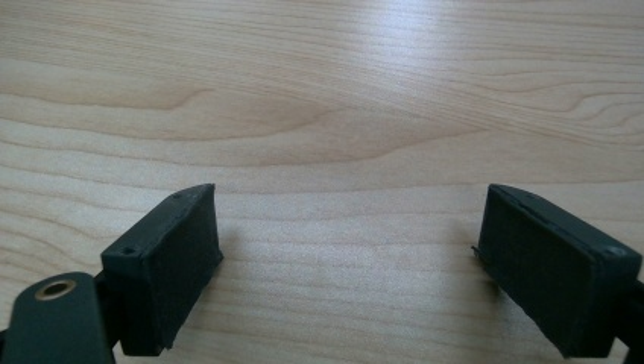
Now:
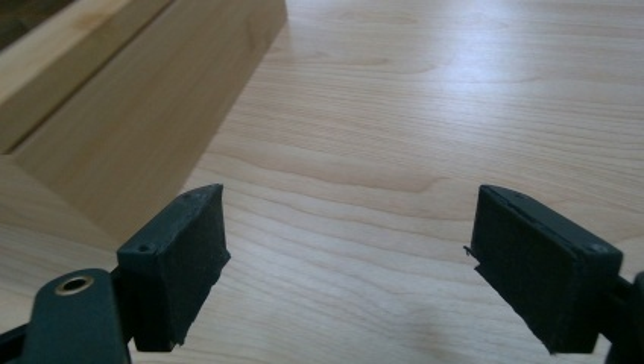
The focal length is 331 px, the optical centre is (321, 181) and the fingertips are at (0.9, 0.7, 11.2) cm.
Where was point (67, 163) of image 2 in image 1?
out of view
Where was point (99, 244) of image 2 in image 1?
out of view
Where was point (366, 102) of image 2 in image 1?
[140, 3]
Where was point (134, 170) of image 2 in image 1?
out of view
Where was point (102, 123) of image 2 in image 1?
out of view
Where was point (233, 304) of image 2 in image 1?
out of view
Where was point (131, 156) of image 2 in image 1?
out of view
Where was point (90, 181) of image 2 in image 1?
out of view
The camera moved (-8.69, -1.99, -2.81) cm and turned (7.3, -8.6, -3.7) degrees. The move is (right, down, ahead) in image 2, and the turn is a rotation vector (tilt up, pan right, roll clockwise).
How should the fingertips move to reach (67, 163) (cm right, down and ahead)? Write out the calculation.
Match in image 1: out of view, so can't triangulate
Estimated depth ≈ 12.1 cm
Right of the camera = (x - centre x) * depth / focal length = (67 - 321) * 12.1 / 331 = -9.3 cm
Down from the camera = (y - centre y) * depth / focal length = (163 - 181) * 12.1 / 331 = -0.7 cm
Offset = (right, down, depth) - fingertips = (-9.3, -0.7, 12.1) - (0.9, 0.7, 11.2) = (-10.2, -1.4, 0.9) cm
Between the fingers? no
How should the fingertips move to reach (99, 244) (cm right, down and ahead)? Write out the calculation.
Match in image 1: out of view, so can't triangulate
Estimated depth ≈ 16.0 cm
Right of the camera = (x - centre x) * depth / focal length = (99 - 321) * 16.0 / 331 = -10.7 cm
Down from the camera = (y - centre y) * depth / focal length = (244 - 181) * 16.0 / 331 = 3.0 cm
Offset = (right, down, depth) - fingertips = (-10.7, 3.0, 16.0) - (0.9, 0.7, 11.2) = (-11.6, 2.3, 4.8) cm
Between the fingers? no
